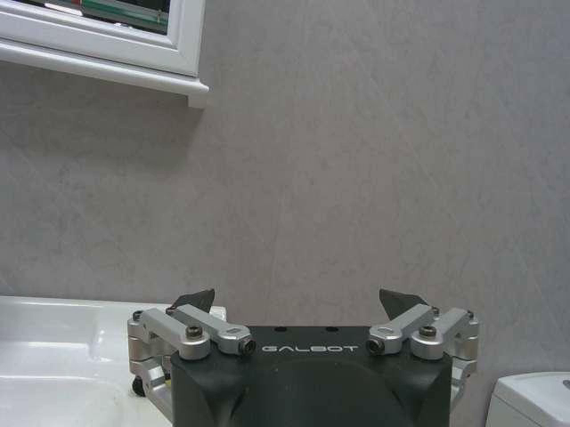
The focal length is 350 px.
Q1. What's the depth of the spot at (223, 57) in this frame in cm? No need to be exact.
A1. Approximately 59 centimetres.

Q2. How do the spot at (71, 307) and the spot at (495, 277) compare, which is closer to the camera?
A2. The spot at (71, 307).

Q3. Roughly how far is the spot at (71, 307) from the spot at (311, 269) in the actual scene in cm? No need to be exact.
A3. Approximately 43 centimetres.

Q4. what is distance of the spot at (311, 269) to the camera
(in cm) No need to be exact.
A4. Approximately 70 centimetres.

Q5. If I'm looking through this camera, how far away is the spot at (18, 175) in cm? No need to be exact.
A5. Approximately 55 centimetres.

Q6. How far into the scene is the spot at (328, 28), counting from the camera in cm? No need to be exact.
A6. Approximately 61 centimetres.

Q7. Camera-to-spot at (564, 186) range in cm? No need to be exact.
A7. Approximately 74 centimetres.

